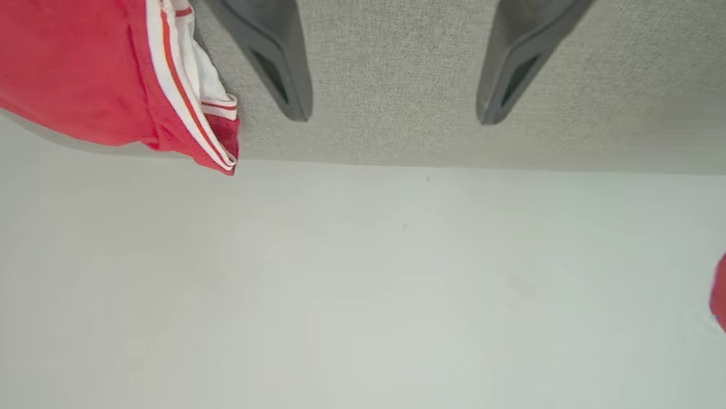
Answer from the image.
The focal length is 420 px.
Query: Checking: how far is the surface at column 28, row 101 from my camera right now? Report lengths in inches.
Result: 10.7
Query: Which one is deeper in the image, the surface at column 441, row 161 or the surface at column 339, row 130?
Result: surface at column 441, row 161
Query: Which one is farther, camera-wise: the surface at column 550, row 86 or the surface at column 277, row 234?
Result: surface at column 277, row 234
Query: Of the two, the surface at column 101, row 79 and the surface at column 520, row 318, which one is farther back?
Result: surface at column 520, row 318
